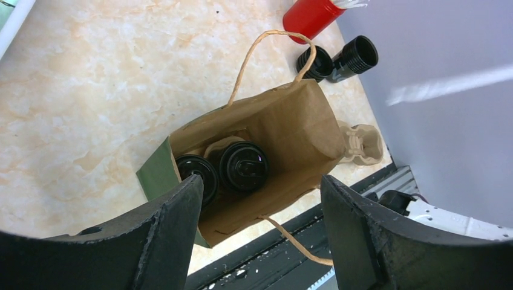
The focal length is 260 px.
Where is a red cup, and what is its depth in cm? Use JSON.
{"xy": [310, 14], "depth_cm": 66.2}
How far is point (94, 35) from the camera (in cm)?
47.7
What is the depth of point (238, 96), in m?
0.601
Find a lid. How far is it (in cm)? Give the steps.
Pixel: (193, 164)
Edge pixels: (184, 155), (214, 196)
Size in pixels = √((214 − 184)² + (196 − 155)²) = 51 px
Real size ≈ 7.9 cm
Depth = focal length × real size ÷ size in pixels = 260 × 7.9 ÷ 51 = 40.3 cm
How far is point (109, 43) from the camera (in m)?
0.487
